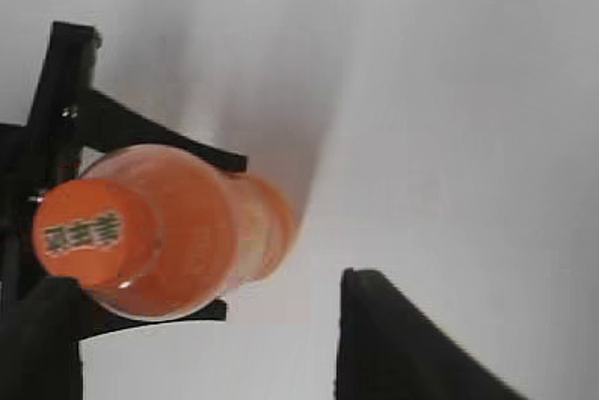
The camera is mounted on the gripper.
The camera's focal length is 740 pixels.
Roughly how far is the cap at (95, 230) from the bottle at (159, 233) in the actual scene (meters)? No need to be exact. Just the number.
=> 0.02
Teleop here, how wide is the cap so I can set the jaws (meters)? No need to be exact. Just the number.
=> 0.03
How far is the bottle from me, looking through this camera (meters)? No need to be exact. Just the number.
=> 0.21
